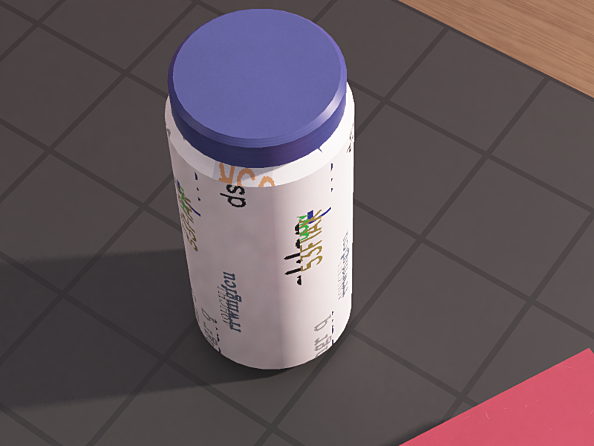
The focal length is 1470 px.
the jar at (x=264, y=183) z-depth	48.0 cm
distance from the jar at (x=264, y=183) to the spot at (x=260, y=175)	0.3 cm
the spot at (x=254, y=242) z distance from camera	50.7 cm
